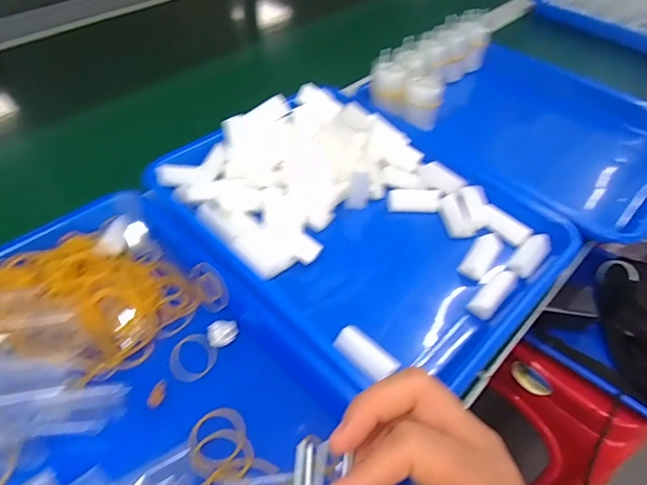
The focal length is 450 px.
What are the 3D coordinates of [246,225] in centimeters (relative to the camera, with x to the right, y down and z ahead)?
(-6.7, -1.5, 39.3)

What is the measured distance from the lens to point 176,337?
33.5 cm

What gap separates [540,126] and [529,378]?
0.357 m

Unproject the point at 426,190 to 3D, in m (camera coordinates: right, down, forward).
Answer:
(0.100, -0.050, 0.437)

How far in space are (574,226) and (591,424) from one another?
14.53 inches

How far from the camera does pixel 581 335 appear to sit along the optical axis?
688 mm

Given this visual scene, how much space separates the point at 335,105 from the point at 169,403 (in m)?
0.337

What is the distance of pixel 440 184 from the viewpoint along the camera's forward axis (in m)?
0.436

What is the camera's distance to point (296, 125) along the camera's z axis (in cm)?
46.9

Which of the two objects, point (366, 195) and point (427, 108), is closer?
point (366, 195)

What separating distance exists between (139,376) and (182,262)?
94 mm

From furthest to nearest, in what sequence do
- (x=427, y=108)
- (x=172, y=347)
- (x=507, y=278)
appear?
1. (x=427, y=108)
2. (x=507, y=278)
3. (x=172, y=347)

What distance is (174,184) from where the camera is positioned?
1.359 feet

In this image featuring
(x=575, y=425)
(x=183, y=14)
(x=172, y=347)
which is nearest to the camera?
(x=172, y=347)

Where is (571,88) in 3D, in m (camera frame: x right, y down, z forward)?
(0.310, -0.193, 0.563)

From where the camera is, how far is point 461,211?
1.387 ft

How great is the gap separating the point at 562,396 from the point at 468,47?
1.614 feet

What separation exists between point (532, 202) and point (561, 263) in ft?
0.207

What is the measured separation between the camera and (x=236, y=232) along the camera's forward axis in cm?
38.8

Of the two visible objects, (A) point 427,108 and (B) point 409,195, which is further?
(A) point 427,108

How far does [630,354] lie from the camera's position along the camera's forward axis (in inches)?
24.86

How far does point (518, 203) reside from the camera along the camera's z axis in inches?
16.71

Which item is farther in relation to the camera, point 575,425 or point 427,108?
point 575,425
